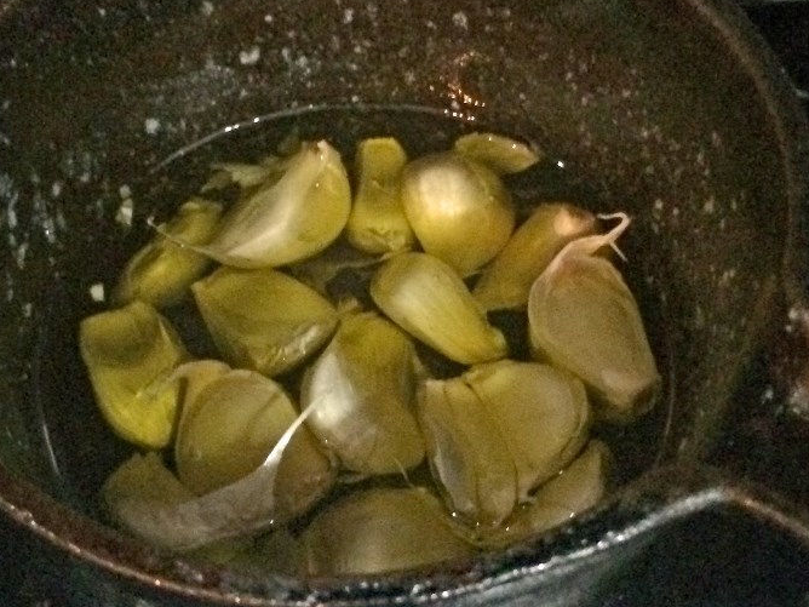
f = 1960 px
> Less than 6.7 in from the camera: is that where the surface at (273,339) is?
Nope
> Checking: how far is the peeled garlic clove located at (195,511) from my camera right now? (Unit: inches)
Somewhere near 12.4 in.
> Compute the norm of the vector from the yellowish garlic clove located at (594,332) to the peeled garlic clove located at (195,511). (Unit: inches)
Somewhere around 3.0 in.
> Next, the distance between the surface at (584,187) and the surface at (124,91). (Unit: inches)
~3.5 in
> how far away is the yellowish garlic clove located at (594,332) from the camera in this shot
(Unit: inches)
It's roughly 13.3 in from the lens.
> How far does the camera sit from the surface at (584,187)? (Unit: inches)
Roughly 14.6 in from the viewpoint.
